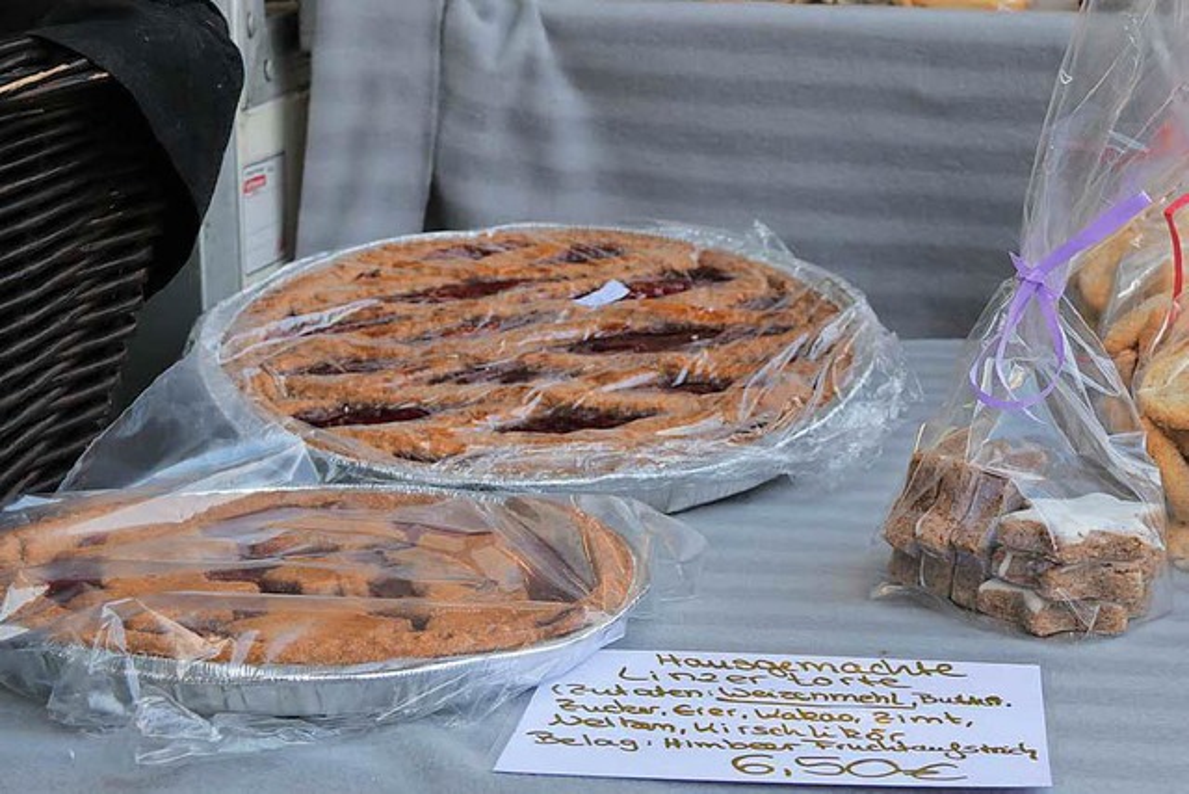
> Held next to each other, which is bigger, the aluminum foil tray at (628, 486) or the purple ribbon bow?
the aluminum foil tray
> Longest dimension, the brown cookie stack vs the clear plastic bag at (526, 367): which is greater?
the clear plastic bag
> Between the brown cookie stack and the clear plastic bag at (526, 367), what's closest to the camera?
the brown cookie stack
